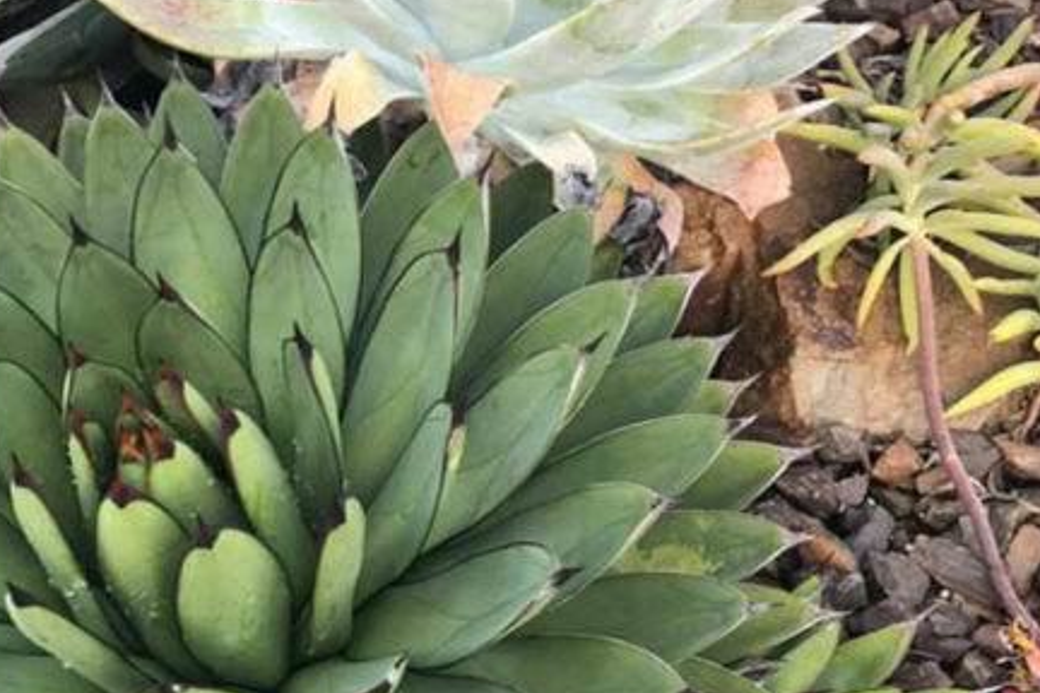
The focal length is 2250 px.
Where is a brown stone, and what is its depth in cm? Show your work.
Position in the image: (817, 311)
Opposite edges: (682, 191), (973, 422)
Size in the image = sqrt((973 - 682)^2 + (422 - 191)^2) = 372 px
True size: about 14.0 cm
Distance from the camera = focal length * true size / size in the image = 2250 * 14.0 / 372 = 84.7 cm
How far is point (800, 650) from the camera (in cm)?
71.4
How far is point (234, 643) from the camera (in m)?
0.620
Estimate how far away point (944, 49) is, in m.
0.839
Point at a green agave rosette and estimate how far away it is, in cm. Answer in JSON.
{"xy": [266, 658], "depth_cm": 62.7}
